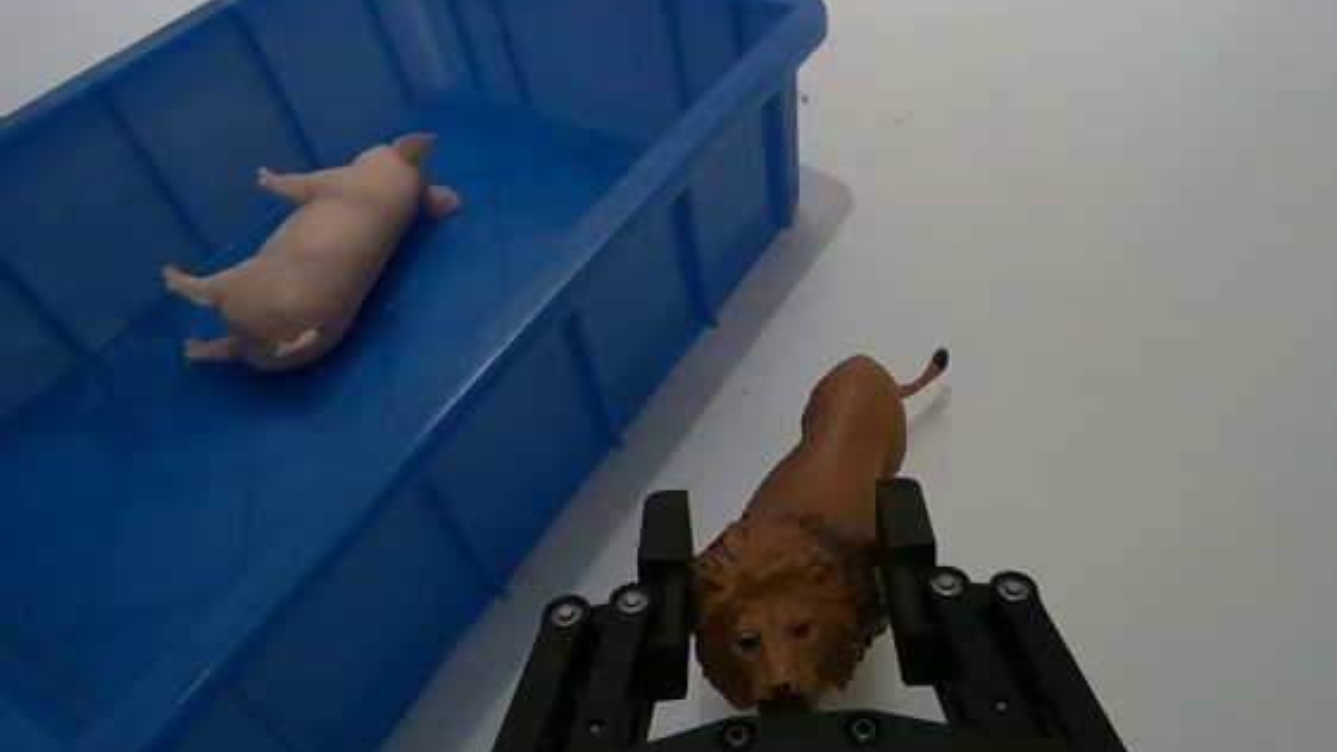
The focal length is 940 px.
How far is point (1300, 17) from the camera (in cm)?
36.5
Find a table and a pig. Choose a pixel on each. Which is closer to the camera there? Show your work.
Table: pixel (1190, 184), depth ≈ 30.5 cm
Pig: pixel (312, 260), depth ≈ 25.9 cm
Compare the depths: 25.9 < 30.5
Closer to the camera: pig
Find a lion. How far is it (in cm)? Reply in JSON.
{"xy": [810, 543], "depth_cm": 16.2}
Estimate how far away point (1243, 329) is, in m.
0.26
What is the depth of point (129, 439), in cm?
25.5
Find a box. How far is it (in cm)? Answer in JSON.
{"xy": [693, 224], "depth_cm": 24.1}
